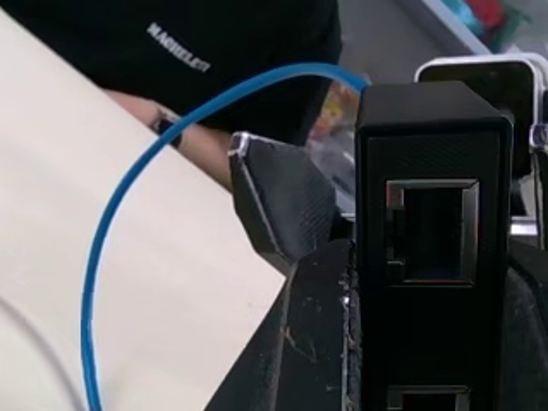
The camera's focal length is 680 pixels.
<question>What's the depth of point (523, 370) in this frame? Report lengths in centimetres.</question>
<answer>7.5 centimetres</answer>
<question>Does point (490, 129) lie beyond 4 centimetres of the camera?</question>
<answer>yes</answer>
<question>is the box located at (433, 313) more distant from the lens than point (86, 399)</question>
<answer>no</answer>
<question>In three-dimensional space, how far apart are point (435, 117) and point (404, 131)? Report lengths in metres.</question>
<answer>0.005 metres</answer>
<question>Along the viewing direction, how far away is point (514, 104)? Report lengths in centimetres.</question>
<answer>16.5 centimetres</answer>
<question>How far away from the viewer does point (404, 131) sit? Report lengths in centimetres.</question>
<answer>8.7 centimetres</answer>
